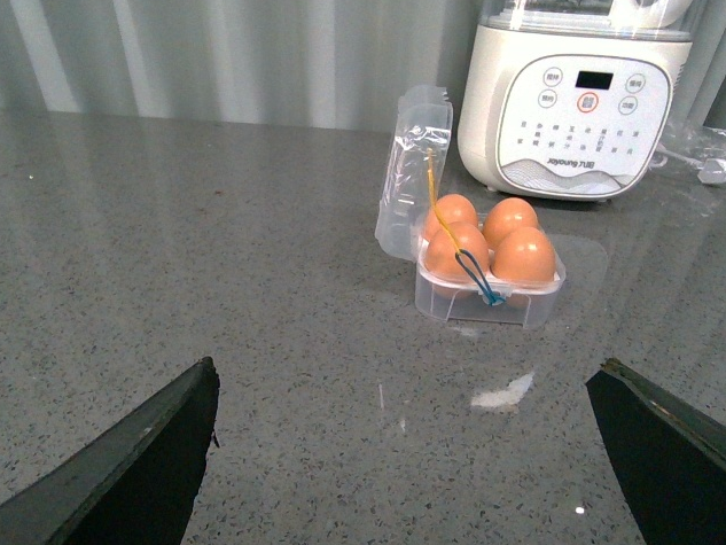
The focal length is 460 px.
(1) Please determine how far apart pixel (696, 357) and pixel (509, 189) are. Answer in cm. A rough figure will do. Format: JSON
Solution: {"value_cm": 25}
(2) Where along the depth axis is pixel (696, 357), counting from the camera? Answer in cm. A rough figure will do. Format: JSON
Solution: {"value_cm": 30}
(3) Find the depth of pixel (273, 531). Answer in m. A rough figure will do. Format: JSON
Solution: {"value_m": 0.19}
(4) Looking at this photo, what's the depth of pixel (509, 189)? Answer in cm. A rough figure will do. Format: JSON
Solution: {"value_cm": 49}
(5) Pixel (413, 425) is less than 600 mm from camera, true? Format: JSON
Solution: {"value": true}
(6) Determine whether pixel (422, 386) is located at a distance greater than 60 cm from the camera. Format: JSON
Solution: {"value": false}
